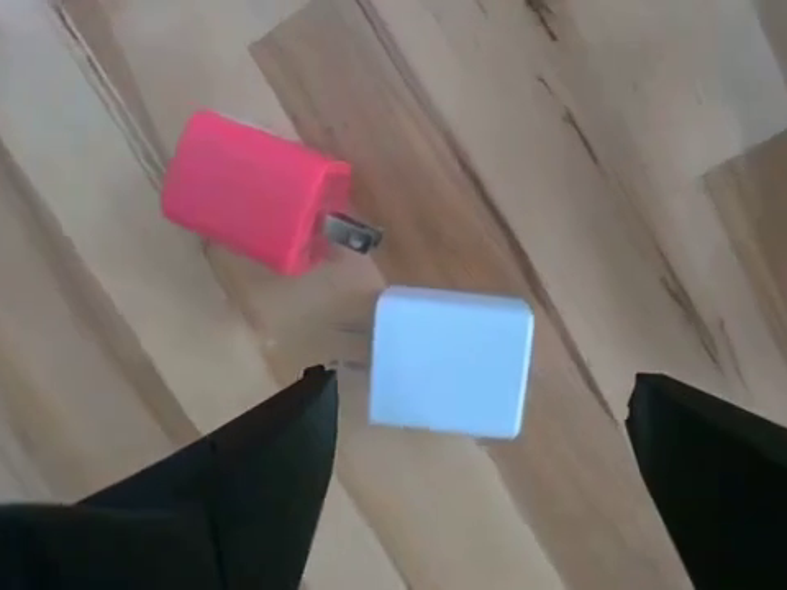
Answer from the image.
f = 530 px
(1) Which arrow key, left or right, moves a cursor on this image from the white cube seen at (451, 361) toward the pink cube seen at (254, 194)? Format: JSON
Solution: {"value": "left"}
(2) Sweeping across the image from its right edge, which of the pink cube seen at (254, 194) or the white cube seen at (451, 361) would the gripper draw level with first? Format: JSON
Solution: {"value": "the white cube"}
